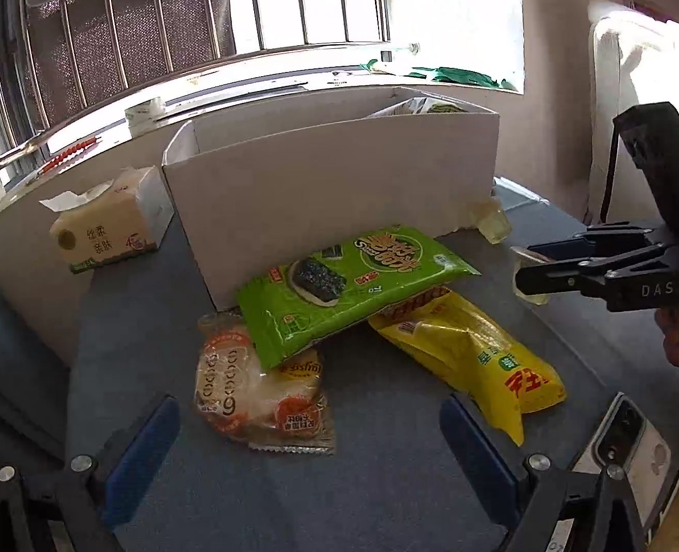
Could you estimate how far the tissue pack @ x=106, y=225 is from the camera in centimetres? 27
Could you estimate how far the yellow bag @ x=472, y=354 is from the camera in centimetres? 16
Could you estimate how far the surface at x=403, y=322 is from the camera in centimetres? 19
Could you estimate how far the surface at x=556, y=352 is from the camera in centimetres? 19
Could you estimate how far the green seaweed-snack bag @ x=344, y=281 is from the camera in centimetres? 20
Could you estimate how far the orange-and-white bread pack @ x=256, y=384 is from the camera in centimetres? 16
